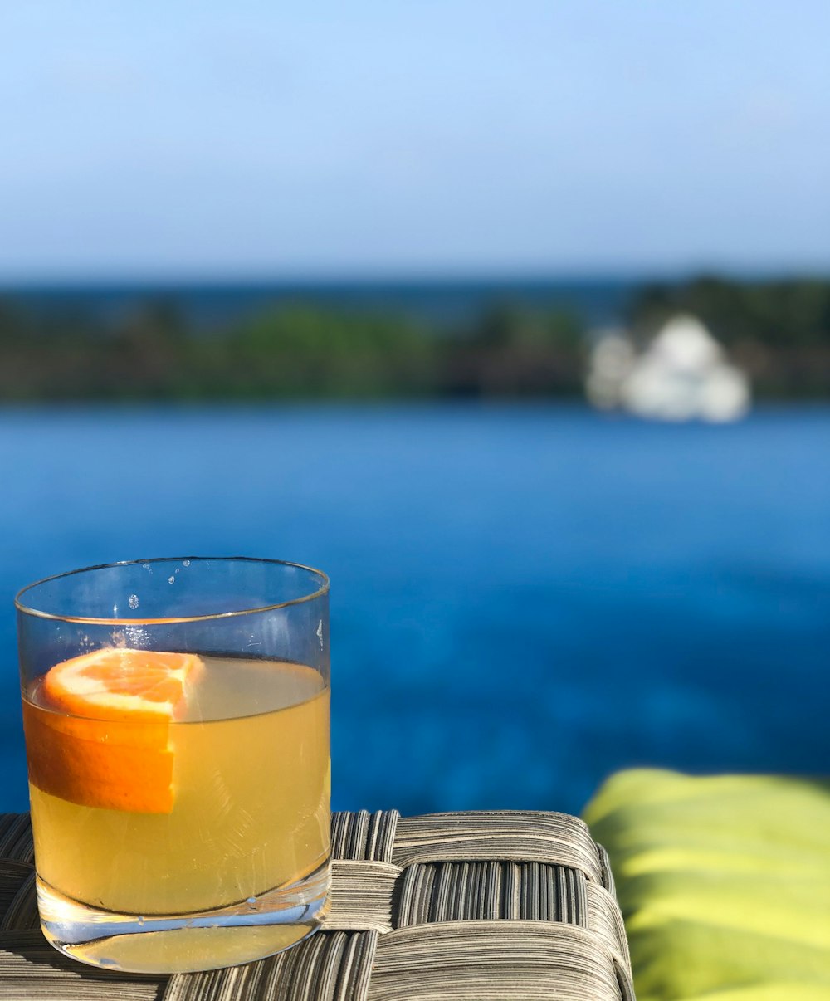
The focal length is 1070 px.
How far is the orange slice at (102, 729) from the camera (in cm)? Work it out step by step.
Endpoints: (22, 709), (186, 709)
Real size ≈ 5.6 cm
Apparent size = 186 − 22 = 164 px
Distance = focal length × real size / apparent size = 1070 × 5.6 / 164 = 36.5 cm
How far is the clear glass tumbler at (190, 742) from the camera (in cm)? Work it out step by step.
Endpoints: (172, 559), (172, 974)
Real size ≈ 14.7 cm
Apparent size = 974 − 559 = 415 px
Distance = focal length × real size / apparent size = 1070 × 14.7 / 415 = 37.9 cm
